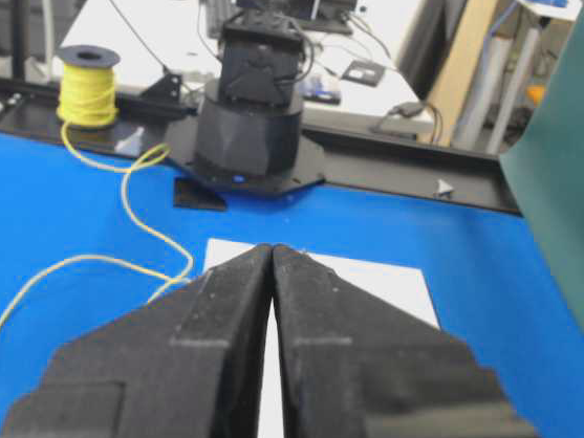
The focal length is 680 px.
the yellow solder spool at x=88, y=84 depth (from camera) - 815 mm
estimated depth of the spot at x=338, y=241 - 702 mm
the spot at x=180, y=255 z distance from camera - 620 mm
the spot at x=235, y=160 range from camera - 712 mm
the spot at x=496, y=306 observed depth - 632 mm
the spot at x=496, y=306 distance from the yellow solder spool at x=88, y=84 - 528 mm
